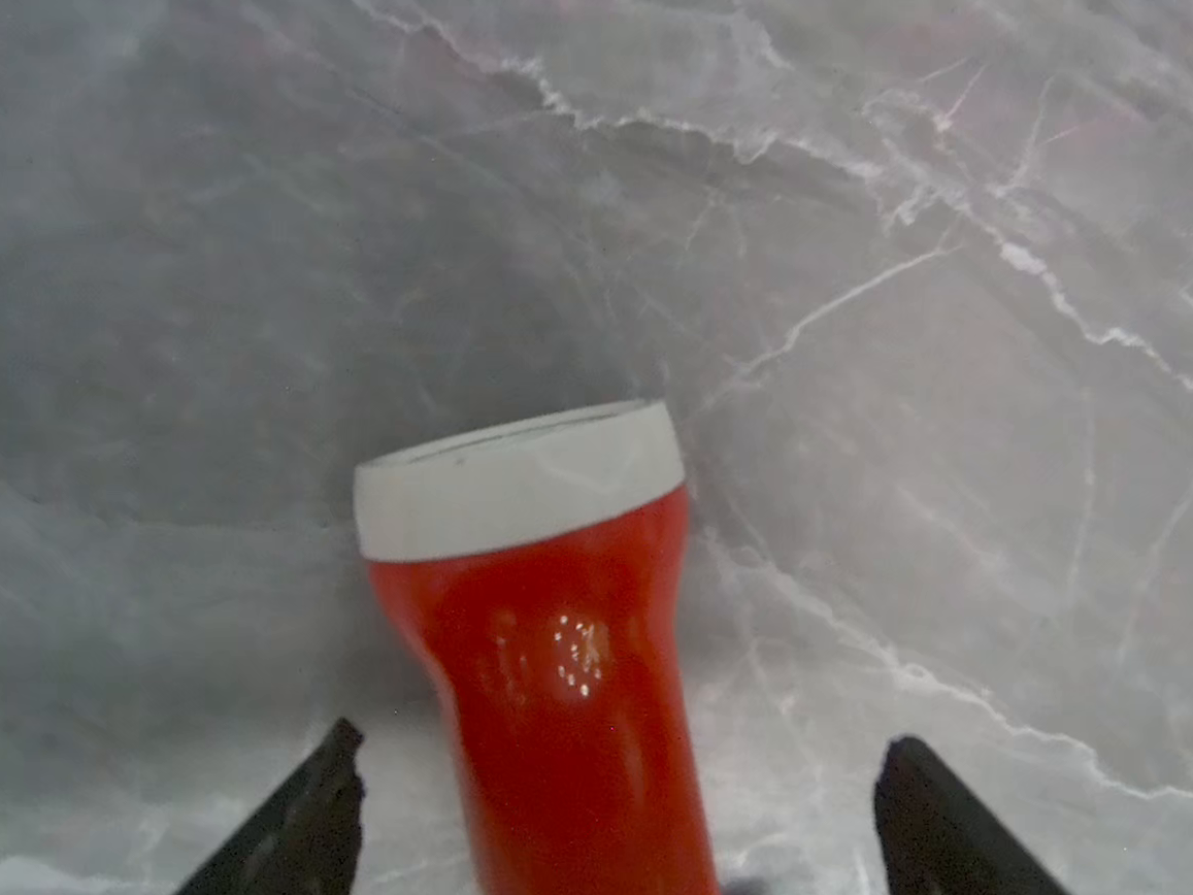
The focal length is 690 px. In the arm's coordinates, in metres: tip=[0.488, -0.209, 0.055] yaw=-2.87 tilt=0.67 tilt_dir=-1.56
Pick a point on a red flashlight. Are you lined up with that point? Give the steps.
Red flashlight: pixel (567, 671)
Where the gripper would land if lowered straight down: (632, 767)
Error right in the picture: about -0.010 m
Error up in the picture: about 0.012 m
Picture right, in the arm's axes = (cos(yaw), sin(yaw)) = (cos(-2.87), sin(-2.87)) = (-0.963, -0.268)
Picture up, in the arm's axes = (-sin(yaw), cos(yaw)) = (0.268, -0.963)
Move = error right * picture right + error up * picture up = -0.010 * (-0.963, -0.268) + 0.012 * (0.268, -0.963) = (0.013, -0.009) m
Goal = tip + move = (0.488, -0.209) + (0.013, -0.009) = (0.501, -0.218) m
Distance to move = sqrt(0.013^2 + (-0.009)^2) = 0.016 m
Lined up (within 0.02 m)? 0.016 < 0.02, so yes
